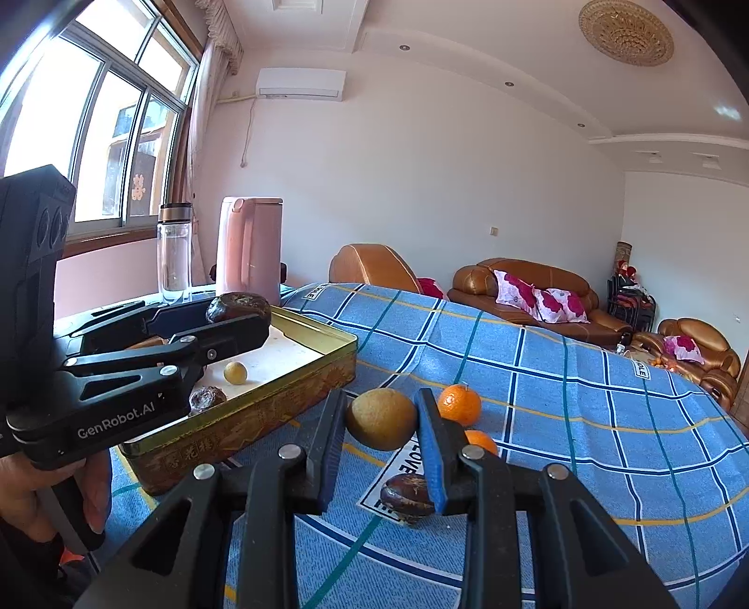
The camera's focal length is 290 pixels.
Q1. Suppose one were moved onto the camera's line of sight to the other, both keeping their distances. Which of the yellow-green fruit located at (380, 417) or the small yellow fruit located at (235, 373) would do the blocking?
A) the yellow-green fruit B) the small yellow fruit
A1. A

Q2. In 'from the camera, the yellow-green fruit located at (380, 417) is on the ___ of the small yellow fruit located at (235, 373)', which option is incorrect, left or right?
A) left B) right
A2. A

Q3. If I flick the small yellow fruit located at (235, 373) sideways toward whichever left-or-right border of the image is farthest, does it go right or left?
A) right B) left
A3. A

